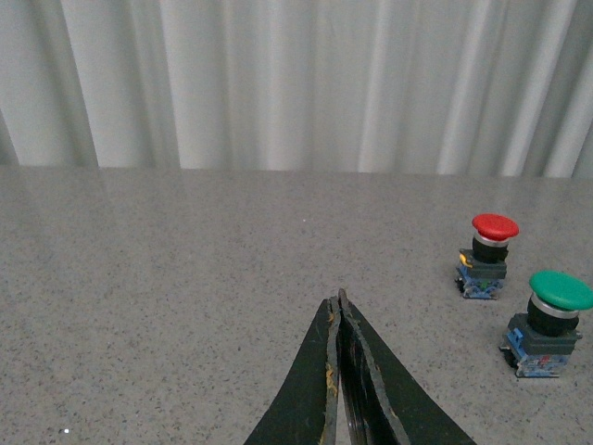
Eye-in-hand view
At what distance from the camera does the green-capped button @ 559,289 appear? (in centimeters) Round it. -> 24 cm
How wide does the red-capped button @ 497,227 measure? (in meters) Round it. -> 0.04 m
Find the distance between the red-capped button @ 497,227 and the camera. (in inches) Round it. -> 12 in
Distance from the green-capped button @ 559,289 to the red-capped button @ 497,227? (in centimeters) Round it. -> 9 cm
